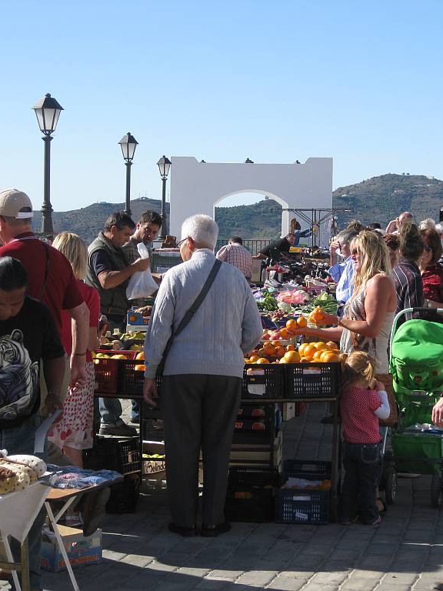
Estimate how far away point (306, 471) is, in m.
6.145
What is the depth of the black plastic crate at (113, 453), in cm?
613.7
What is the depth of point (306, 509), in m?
5.883
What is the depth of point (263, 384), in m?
5.953
